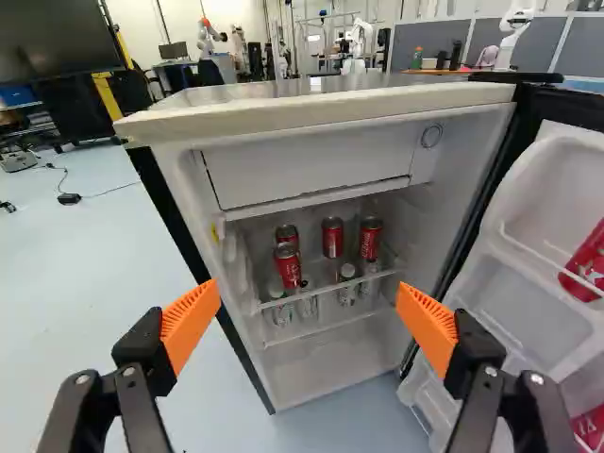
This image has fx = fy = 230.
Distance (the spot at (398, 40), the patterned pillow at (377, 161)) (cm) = Patterned pillow not found
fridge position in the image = (303, 110)
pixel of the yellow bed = Yellow bed not found
